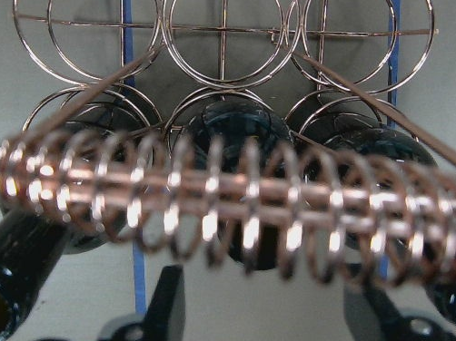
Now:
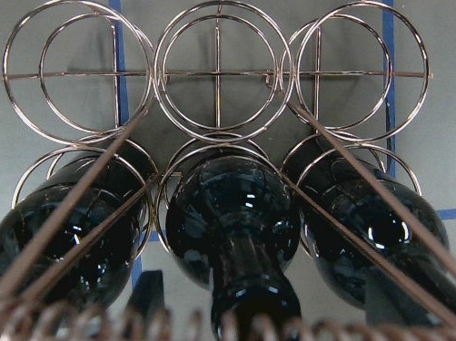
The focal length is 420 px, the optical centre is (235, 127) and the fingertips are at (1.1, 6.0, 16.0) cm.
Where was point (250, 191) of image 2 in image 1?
[254, 132]
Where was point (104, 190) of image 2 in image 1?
[110, 131]
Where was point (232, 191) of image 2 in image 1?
[237, 131]
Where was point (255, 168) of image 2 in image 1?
[261, 109]
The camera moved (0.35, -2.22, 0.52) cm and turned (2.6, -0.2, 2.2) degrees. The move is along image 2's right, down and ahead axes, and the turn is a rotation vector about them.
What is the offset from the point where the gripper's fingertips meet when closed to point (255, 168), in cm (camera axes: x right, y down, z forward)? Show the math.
In image 1: (261, 109)
Lens distortion: small
Corrected for the turn = (261, 109) rotated by (-2.6, 0.2, -2.2) degrees = (262, 127)
Shift in y = 127 − 168 = -41 px
Pixels from centre = 127 − 127 = 0 px
Depth = (focal length × move down − pixels from centre × move ahead) ÷ shift = (420 × (-2.22) − 0 × 0.52) ÷ (-41) = (-932.4 − 0) ÷ (-41) = -932.4 ÷ (-41) = 22.7 cm
Right of the camera = (x − centre x) × depth ÷ focal length = (255 − 235) × 22.7 ÷ 420 = 1.1 cm
Down from the camera = (y − centre y) × depth ÷ focal length = (168 − 127) × 22.7 ÷ 420 = 2.2 cm
Offset = (right, down, depth) − fingertips = (1.1, 2.2, 22.7) − (1.1, 6.0, 16.0) = (0.0, -3.8, 6.7) cm
Between the fingers? no
